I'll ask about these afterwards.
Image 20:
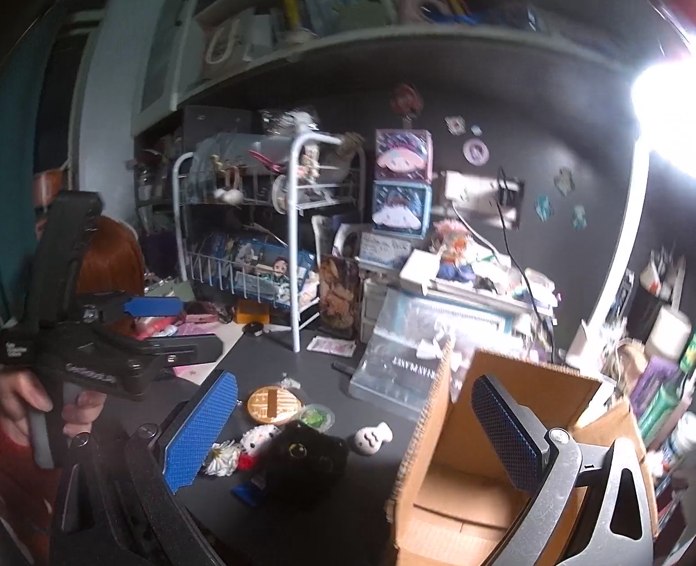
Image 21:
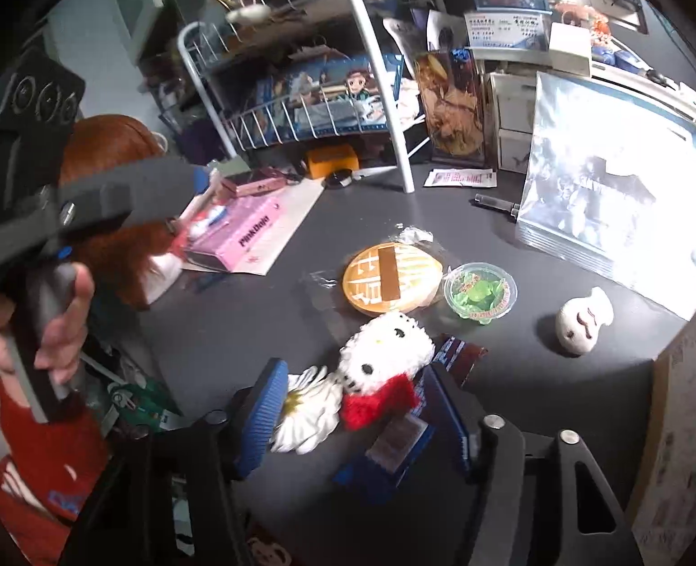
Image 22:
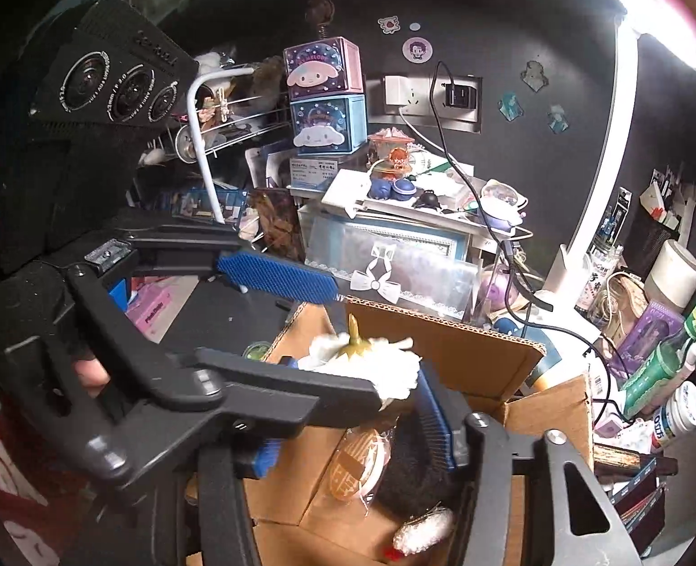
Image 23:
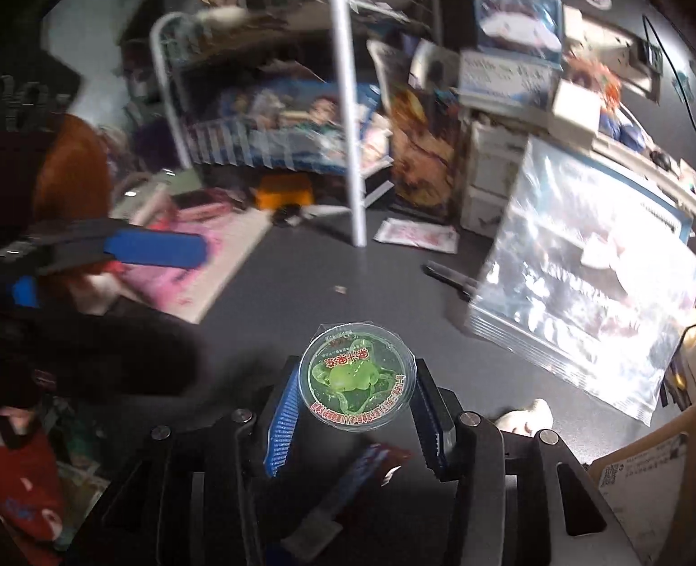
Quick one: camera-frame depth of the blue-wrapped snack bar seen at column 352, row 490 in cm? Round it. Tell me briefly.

Its depth is about 12 centimeters.

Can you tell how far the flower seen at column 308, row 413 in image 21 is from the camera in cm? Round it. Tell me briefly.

14 centimeters or so.

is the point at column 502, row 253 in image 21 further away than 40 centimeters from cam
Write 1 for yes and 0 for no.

0

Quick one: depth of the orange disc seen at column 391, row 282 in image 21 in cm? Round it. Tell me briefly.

19 centimeters from the camera.

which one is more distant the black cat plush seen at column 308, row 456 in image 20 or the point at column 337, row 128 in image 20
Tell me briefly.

The point at column 337, row 128 in image 20 is farther.

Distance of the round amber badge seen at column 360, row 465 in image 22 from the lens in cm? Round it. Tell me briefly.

It's about 19 centimeters away.

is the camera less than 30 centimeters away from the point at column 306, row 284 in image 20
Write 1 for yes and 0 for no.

0

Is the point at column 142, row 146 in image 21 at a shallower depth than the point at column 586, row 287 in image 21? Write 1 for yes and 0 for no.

0

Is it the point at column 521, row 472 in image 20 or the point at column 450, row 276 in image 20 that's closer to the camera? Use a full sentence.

That would be the point at column 521, row 472 in image 20.

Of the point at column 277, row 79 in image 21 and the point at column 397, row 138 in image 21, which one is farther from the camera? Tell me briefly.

The point at column 277, row 79 in image 21 is deeper.

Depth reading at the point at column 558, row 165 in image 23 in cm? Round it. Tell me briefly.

That's 16 centimeters.

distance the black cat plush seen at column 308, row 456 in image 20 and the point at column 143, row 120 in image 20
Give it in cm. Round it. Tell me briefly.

Looks like 98 centimeters.

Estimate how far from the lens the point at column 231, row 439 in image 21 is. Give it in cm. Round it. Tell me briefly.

The depth is 7 centimeters.

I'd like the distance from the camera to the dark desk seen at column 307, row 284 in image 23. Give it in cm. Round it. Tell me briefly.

About 26 centimeters.

